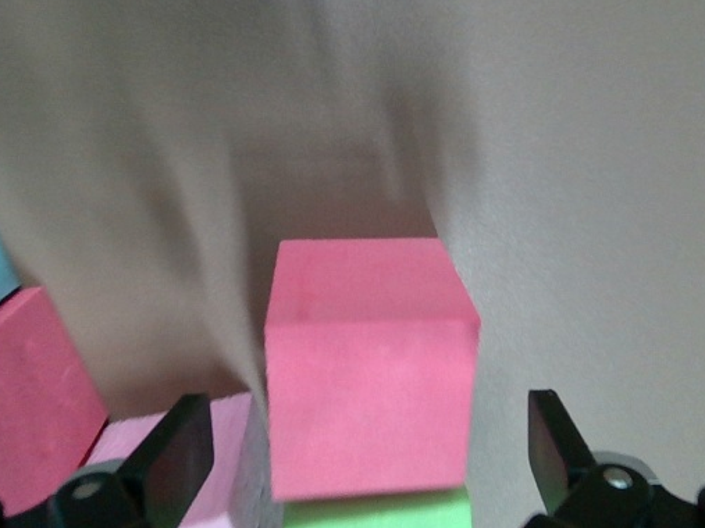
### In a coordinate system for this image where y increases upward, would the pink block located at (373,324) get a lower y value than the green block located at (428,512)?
no

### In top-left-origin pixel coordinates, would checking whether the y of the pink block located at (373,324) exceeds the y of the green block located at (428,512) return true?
no

